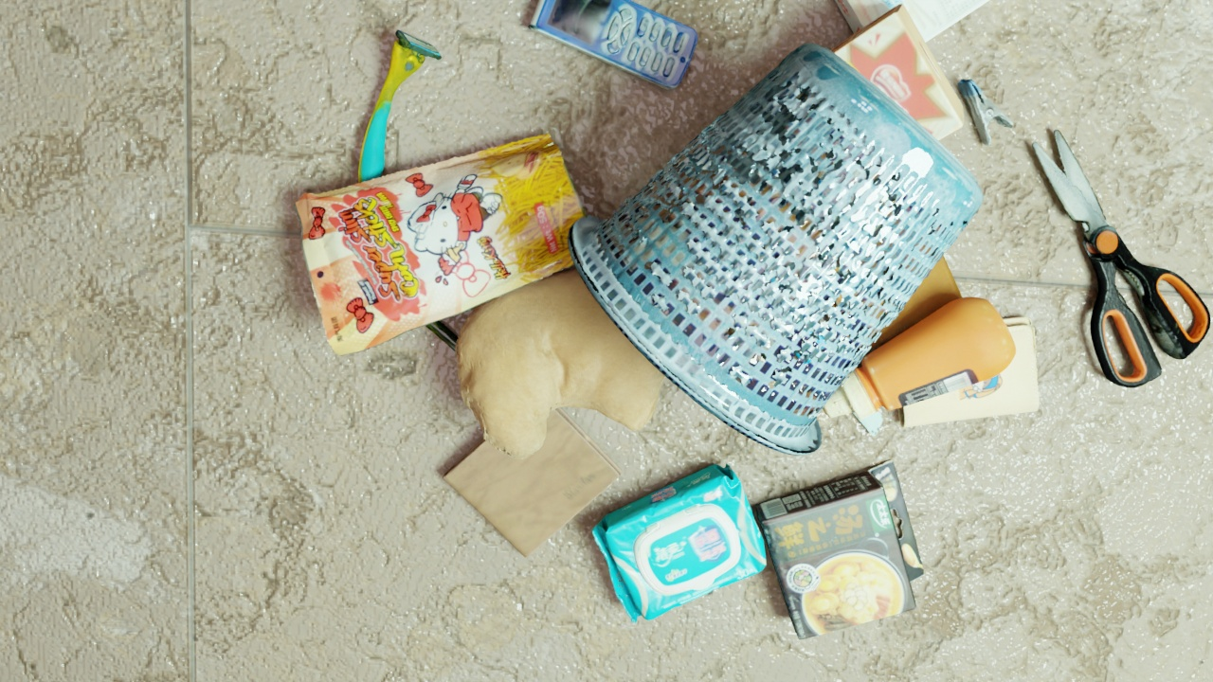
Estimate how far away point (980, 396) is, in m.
0.712
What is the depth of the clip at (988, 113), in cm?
69.0
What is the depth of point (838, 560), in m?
0.710
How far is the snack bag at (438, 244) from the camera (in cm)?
65.4
